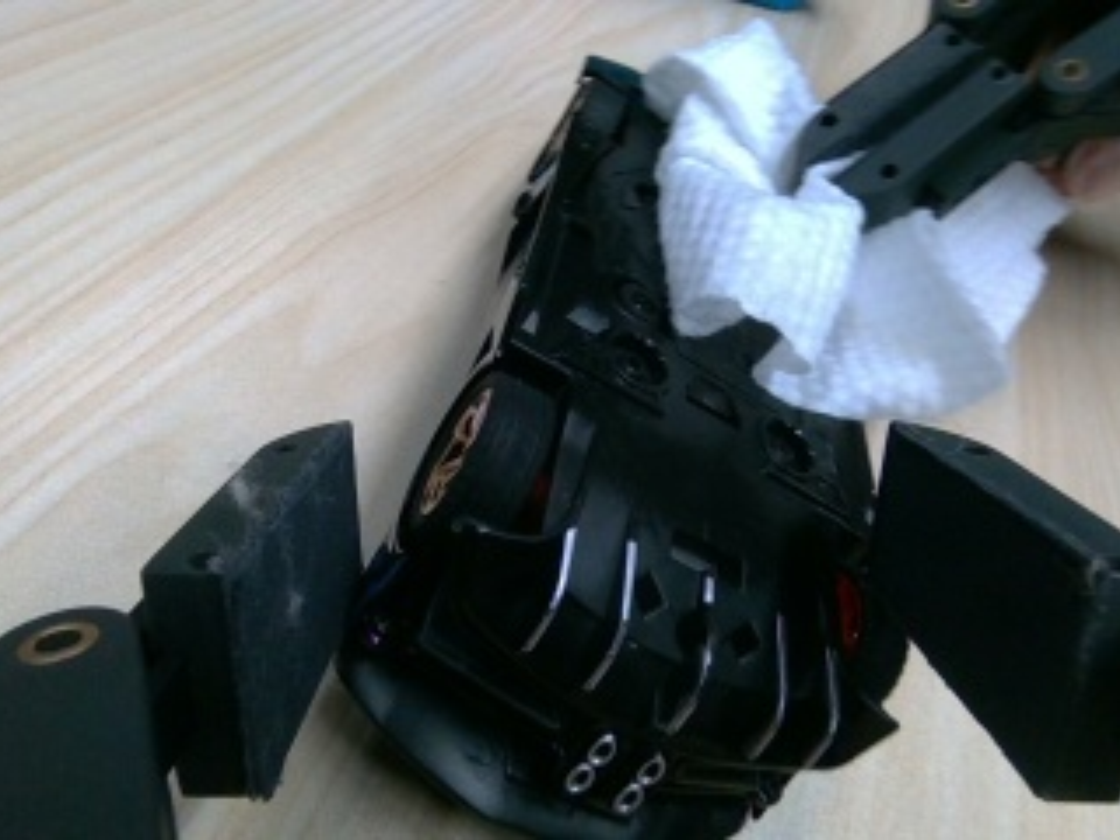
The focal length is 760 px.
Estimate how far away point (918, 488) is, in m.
0.080
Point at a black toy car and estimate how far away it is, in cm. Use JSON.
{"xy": [624, 649], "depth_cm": 7.5}
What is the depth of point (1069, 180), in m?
0.158
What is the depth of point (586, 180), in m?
0.122
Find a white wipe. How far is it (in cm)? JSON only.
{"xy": [897, 302], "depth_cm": 13.8}
